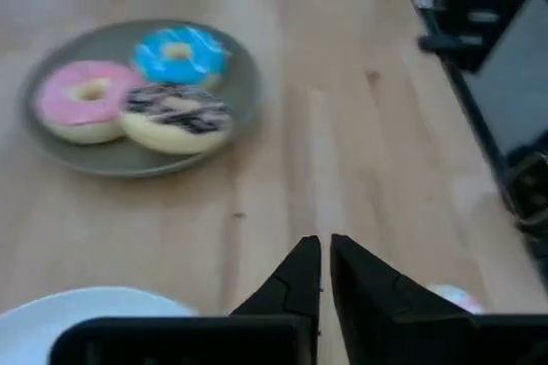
Operator: Does the white plate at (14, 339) sit on the left-hand side of the gripper in this picture? (Y/N)
Robot: Y
Operator: Along the gripper's axis, how far is the white plate ahead of the jaws, in inches? Just the number.
Robot: 2.0
Operator: Homework: in the wrist camera image, how far above or below the gripper axis is the white plate, in inches? Just the number. Positive means up.
Robot: -3.7
